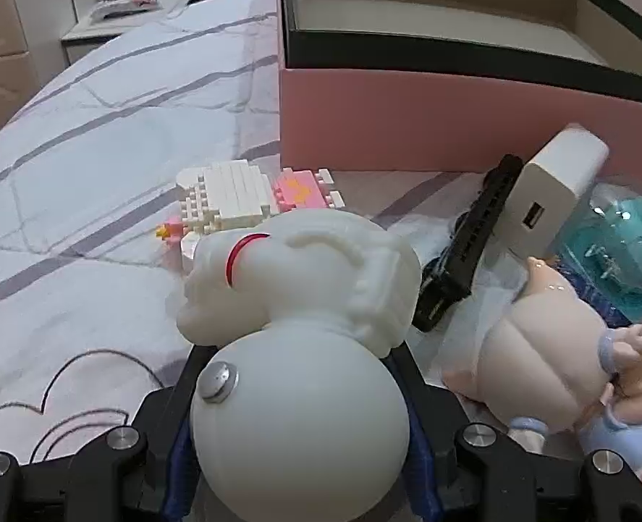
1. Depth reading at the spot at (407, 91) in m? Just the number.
0.153
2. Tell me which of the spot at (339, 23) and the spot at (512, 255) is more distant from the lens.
spot at (339, 23)
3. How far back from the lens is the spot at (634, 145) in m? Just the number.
0.178
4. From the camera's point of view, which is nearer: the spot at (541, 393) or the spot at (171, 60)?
spot at (541, 393)
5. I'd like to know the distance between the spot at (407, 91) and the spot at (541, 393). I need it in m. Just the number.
0.112
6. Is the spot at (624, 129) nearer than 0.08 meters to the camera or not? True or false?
False
